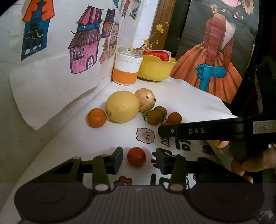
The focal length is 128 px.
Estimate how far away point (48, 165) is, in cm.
12.2
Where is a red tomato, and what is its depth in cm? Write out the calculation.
Pixel: (136, 156)
Endpoints: (126, 156), (146, 157)
Size in the image = sqrt((146 - 126)**2 + (157 - 156)**2) = 20 px
Physical size ~ 2.4 cm
Depth = focal length * physical size / size in the image = 128 * 2.4 / 20 = 15.4 cm
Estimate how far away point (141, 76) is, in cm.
45.6
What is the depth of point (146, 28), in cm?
50.8
